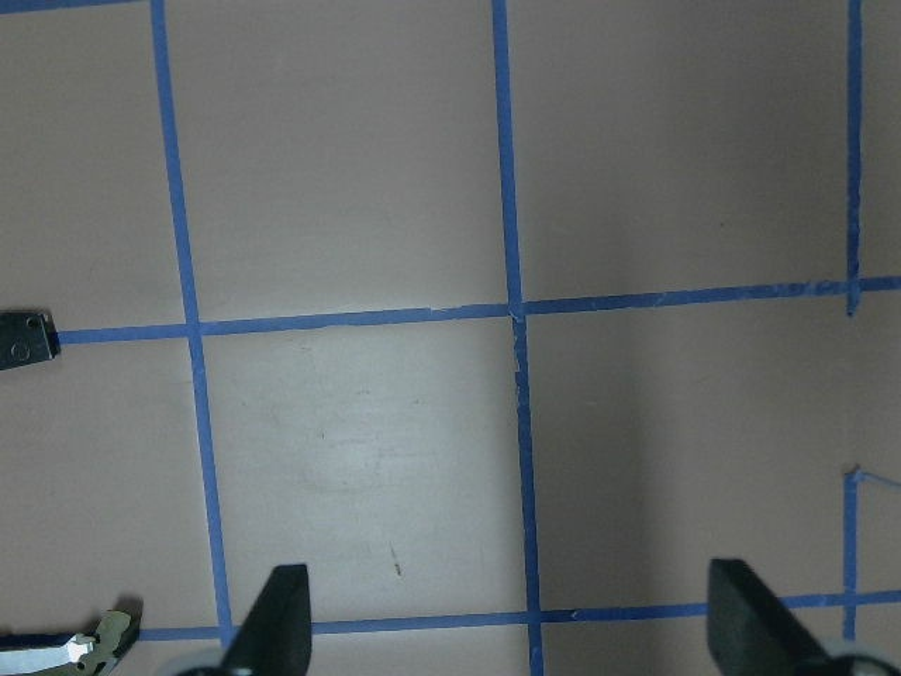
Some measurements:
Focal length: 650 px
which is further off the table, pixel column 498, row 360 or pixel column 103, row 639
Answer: pixel column 103, row 639
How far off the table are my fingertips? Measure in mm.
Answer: 327
